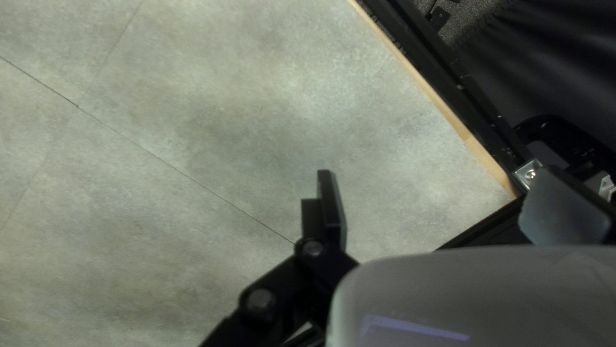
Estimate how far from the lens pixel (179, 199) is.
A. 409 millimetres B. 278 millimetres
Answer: B.
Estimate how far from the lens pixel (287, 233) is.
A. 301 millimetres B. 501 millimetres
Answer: A.
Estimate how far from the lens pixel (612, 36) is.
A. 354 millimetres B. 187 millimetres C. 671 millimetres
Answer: C.
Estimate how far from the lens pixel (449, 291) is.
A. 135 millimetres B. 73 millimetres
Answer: B.
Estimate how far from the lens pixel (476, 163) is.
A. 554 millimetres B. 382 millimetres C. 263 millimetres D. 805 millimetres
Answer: C.
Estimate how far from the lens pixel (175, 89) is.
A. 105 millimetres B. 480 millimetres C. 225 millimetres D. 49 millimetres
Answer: C.
